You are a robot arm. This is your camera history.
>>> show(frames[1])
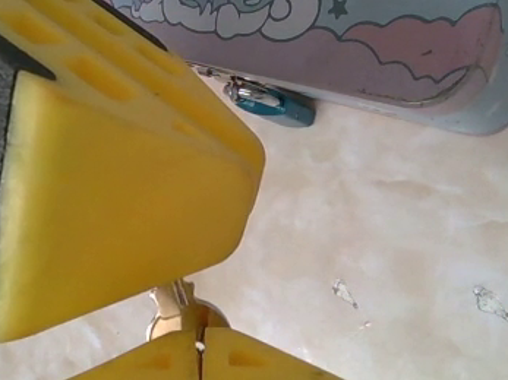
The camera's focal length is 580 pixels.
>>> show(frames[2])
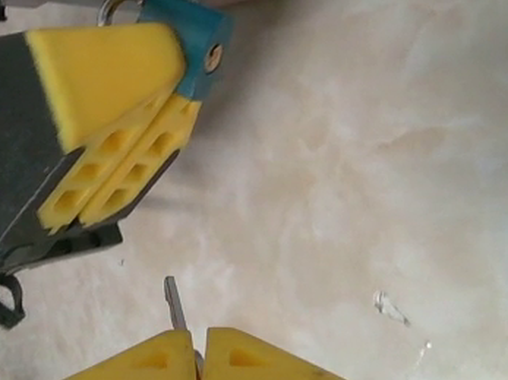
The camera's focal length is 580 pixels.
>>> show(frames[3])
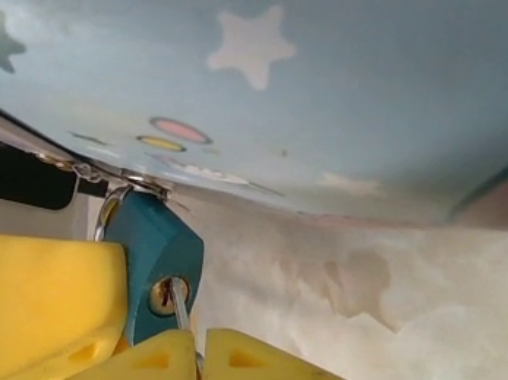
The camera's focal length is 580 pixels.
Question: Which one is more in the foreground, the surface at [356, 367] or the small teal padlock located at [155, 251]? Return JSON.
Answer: {"value": "small teal padlock located at [155, 251]"}

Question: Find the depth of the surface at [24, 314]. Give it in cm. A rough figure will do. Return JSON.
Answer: {"value_cm": 11}

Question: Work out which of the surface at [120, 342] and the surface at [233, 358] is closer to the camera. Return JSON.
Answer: {"value": "surface at [233, 358]"}

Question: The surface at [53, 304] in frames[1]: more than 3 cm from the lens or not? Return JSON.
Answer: {"value": true}

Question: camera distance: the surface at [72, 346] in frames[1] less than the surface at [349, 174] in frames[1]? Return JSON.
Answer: {"value": false}

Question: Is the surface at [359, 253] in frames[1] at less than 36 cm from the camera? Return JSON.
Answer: {"value": true}

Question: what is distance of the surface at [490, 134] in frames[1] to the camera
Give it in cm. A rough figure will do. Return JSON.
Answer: {"value_cm": 20}

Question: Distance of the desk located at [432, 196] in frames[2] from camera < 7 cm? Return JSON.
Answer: {"value": false}

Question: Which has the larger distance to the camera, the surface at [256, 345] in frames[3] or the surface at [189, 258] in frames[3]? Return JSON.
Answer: {"value": "surface at [189, 258] in frames[3]"}

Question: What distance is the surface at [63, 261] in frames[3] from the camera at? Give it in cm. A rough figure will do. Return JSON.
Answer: {"value_cm": 12}

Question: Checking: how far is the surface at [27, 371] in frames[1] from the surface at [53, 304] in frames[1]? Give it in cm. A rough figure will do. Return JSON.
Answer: {"value_cm": 29}

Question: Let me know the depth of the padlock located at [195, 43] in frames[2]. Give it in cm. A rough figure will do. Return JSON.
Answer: {"value_cm": 15}

